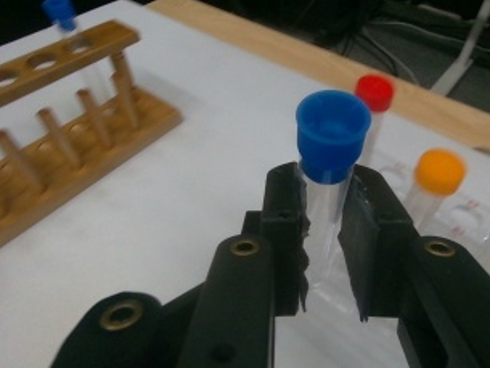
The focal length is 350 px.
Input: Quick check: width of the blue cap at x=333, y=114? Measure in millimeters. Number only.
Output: 12
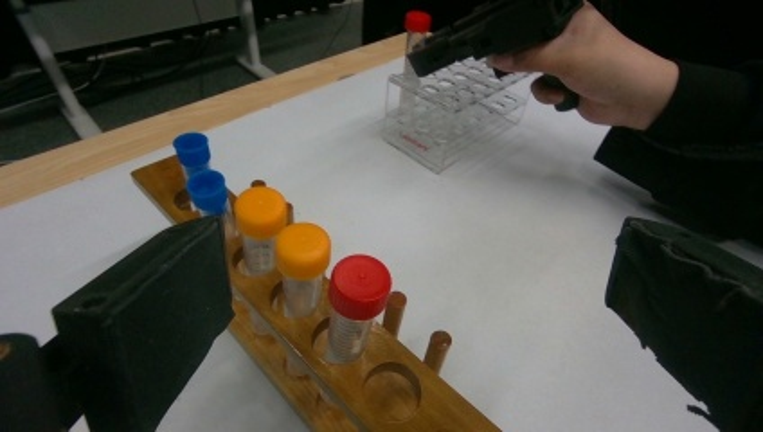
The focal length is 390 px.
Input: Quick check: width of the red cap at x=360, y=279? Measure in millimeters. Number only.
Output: 20
